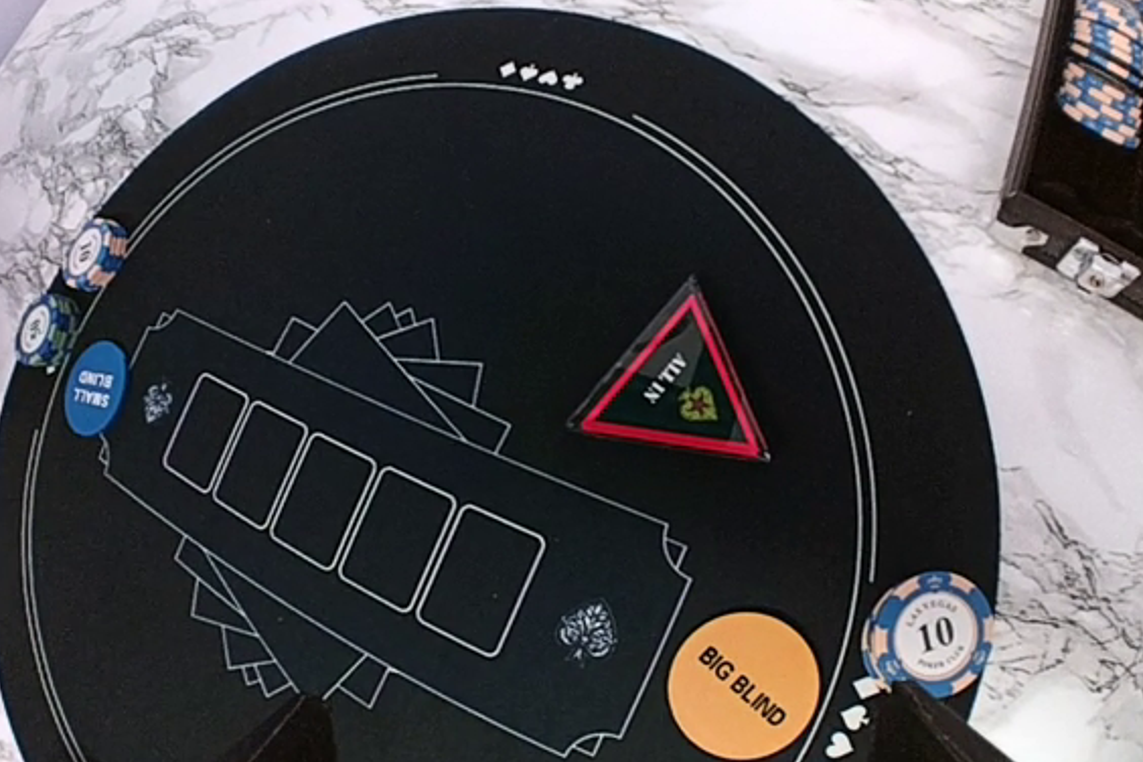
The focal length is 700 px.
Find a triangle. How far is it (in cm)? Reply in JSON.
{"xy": [671, 394], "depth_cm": 23.6}
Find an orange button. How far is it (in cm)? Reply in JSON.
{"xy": [744, 673], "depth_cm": 20.9}
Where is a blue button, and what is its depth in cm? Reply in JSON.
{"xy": [100, 373], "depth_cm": 28.6}
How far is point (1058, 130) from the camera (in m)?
0.219
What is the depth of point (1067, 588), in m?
0.200
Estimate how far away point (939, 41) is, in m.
0.270
